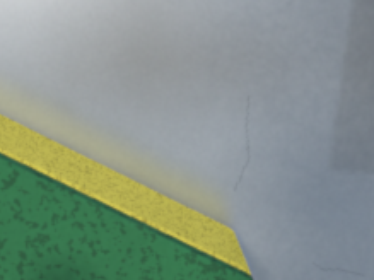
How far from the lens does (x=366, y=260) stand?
22.1cm

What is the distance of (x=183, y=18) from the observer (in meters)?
0.198

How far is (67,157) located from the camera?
0.634 feet

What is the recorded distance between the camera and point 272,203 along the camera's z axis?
214 mm
